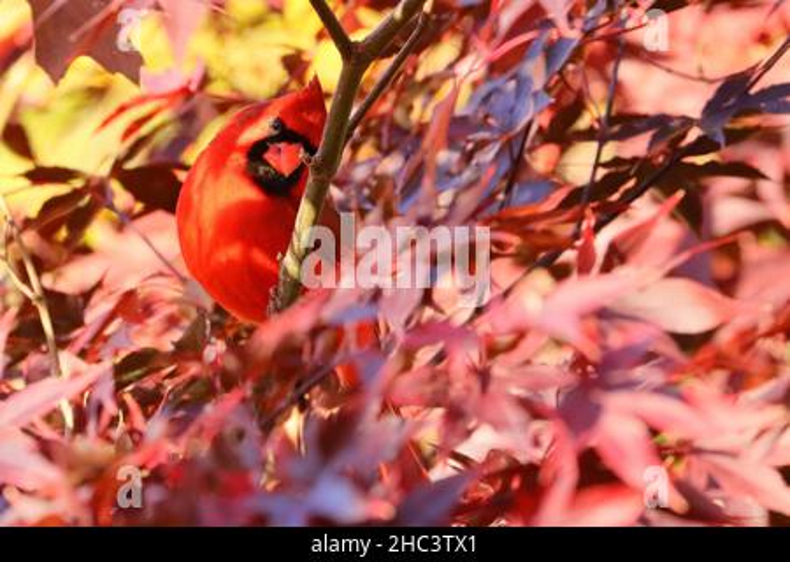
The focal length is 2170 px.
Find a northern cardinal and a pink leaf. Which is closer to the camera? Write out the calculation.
Northern cardinal: at (248, 199), depth ≈ 120.8 cm
Pink leaf: at (680, 306), depth ≈ 100.9 cm
Compare the depths: 100.9 < 120.8
Answer: pink leaf
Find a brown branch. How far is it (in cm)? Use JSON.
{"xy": [387, 76], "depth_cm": 109.6}
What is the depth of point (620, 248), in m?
1.103
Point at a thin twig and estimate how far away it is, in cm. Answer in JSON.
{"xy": [615, 215], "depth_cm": 115.5}
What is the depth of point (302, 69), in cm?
141.1
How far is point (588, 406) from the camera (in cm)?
97.5
